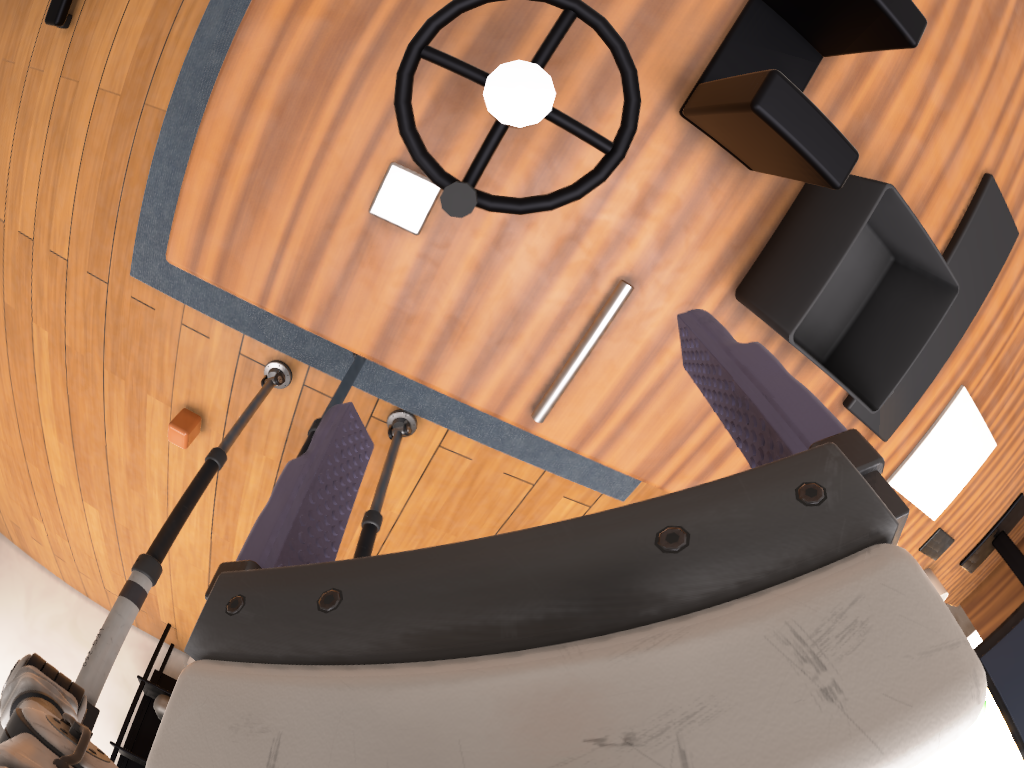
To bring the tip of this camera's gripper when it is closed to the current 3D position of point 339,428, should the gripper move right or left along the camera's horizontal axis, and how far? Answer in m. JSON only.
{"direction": "left", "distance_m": 0.056}

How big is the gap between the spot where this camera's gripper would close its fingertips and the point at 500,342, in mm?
338

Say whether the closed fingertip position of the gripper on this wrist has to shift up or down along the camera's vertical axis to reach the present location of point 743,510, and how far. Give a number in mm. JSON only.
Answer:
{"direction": "down", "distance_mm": 17}

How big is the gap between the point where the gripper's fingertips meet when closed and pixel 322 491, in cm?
6.9

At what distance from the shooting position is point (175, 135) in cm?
96.2

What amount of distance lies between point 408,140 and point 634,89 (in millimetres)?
150

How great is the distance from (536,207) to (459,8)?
0.475ft

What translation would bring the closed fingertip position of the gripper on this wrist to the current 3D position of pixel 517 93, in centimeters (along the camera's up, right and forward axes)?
(17.5, 0.2, 9.3)

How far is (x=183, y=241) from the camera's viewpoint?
1.363ft

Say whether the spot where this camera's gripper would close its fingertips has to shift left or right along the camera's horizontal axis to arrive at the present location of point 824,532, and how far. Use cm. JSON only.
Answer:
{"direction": "right", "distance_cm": 3.8}

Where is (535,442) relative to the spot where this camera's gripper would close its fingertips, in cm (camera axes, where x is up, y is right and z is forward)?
(-18.7, 7.4, 133.4)

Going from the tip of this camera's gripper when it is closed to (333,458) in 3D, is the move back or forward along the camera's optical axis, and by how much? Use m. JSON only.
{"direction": "back", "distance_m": 0.020}

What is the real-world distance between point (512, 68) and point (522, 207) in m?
0.092

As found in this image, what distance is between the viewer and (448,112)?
0.374 metres

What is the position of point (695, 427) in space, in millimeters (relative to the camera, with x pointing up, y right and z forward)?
(-54, 227, 548)

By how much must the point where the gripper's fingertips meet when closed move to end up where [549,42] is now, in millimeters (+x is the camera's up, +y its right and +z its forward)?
(214, 22, 87)

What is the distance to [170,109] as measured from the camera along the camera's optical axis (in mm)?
921

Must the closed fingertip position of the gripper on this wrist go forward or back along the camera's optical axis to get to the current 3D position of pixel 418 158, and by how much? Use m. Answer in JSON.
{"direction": "forward", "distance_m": 0.122}

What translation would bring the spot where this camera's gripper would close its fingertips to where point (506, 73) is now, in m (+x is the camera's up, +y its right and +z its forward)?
(0.186, -0.005, 0.086)

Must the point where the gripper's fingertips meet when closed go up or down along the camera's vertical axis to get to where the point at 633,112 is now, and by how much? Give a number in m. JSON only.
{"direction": "up", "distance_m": 0.175}
